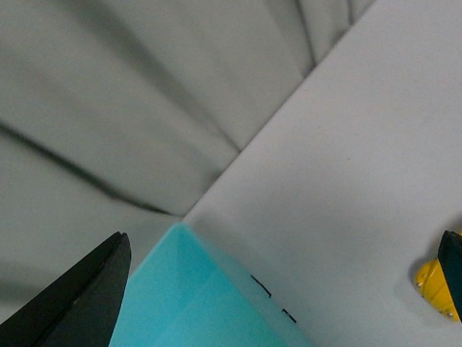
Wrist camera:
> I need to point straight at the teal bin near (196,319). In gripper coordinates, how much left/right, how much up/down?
61 mm left / 302 mm down
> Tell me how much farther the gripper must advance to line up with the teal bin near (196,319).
199 mm
